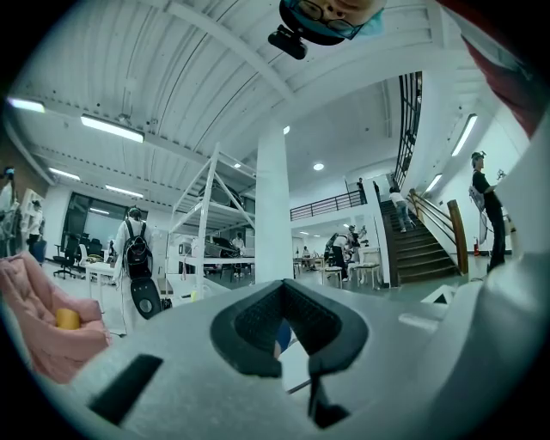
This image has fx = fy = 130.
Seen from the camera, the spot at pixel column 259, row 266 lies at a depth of 3.3 feet.
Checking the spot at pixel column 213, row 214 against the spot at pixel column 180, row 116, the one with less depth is the spot at pixel column 213, row 214.
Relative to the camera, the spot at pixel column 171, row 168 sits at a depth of 7.4 feet.
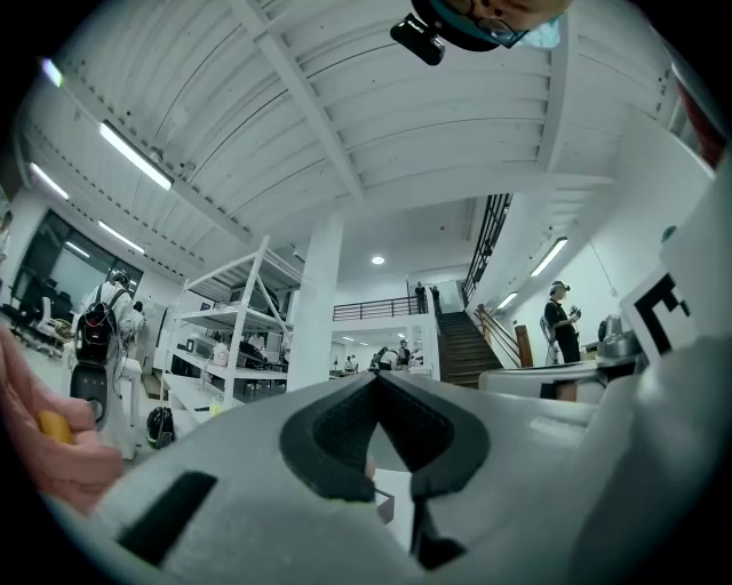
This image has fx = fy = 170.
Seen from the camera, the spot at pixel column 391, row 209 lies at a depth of 5.7 feet.
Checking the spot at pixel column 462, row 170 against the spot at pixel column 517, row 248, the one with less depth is the spot at pixel column 462, row 170.
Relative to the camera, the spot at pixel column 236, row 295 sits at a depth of 3.8 feet.
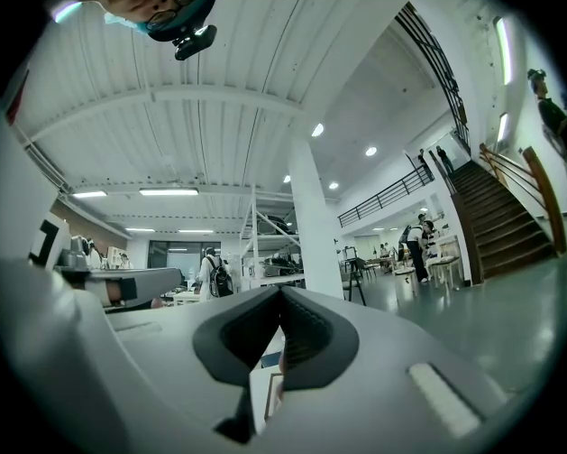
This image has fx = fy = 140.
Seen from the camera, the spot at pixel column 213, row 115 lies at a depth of 4.3 feet.
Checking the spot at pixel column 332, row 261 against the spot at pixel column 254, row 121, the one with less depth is the spot at pixel column 332, row 261.
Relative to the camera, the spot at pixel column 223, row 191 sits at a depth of 9.0 feet.
